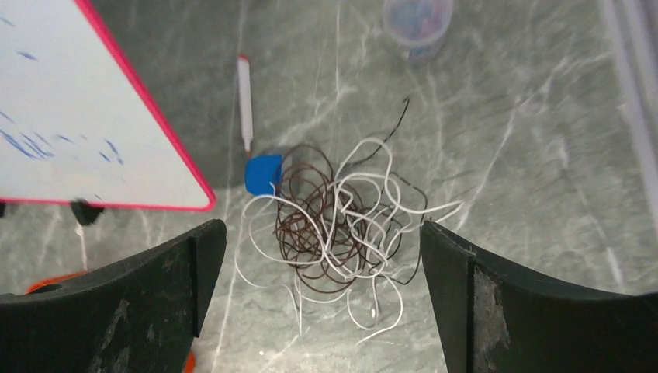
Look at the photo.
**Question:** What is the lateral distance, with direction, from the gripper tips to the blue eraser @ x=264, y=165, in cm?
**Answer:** 6.7 to the left

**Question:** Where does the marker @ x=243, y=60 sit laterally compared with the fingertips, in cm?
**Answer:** 9.6 to the left

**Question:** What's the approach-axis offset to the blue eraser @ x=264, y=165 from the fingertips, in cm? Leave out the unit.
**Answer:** 15.5

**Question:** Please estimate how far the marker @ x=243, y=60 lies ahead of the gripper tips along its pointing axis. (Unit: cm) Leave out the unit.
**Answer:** 25.8

